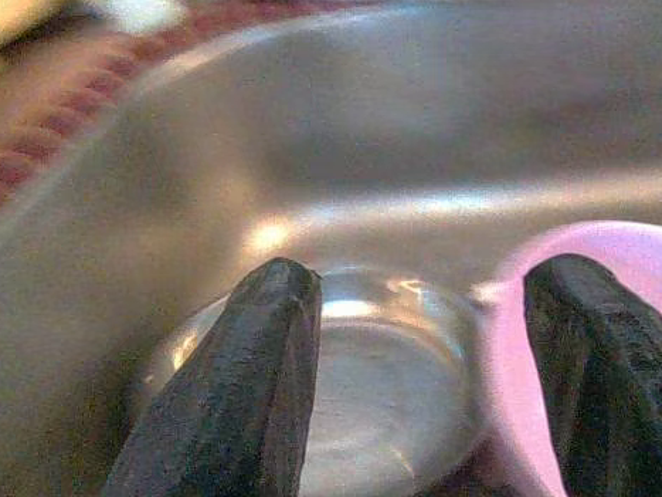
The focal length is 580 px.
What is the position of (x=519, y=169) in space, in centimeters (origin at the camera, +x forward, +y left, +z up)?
(33.8, -11.4, 4.8)

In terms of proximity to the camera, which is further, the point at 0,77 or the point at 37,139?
the point at 0,77

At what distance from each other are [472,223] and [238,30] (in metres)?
0.175

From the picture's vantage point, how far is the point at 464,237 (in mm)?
338

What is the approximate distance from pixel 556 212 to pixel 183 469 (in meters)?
0.315

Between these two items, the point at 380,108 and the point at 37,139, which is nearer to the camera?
the point at 37,139

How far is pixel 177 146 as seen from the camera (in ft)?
1.060

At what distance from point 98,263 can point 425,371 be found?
0.538ft

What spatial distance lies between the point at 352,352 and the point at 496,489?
96mm

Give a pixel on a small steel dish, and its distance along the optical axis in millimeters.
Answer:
[379, 403], 280 millimeters

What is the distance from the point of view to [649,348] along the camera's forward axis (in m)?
0.066

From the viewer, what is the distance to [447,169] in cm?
34.9

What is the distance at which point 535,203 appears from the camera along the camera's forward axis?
0.337 m

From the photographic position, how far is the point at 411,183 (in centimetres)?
35.6

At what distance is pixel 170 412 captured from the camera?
0.064 meters

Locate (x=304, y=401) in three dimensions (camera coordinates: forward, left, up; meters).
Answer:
(0.088, 0.004, -0.023)

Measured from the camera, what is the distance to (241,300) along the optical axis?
83 mm

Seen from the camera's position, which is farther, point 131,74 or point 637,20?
point 131,74
